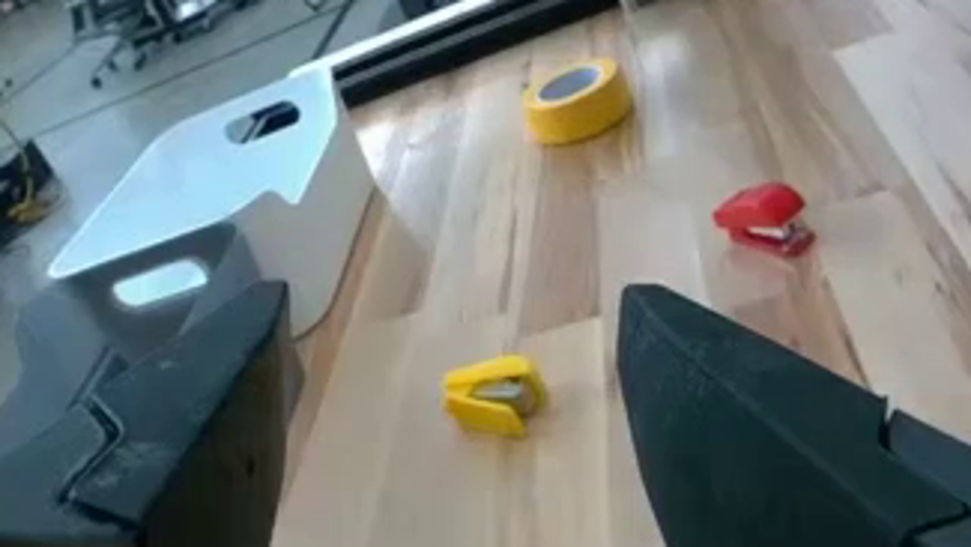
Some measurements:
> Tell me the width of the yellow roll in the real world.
6.2cm
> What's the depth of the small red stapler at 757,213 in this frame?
40.2cm
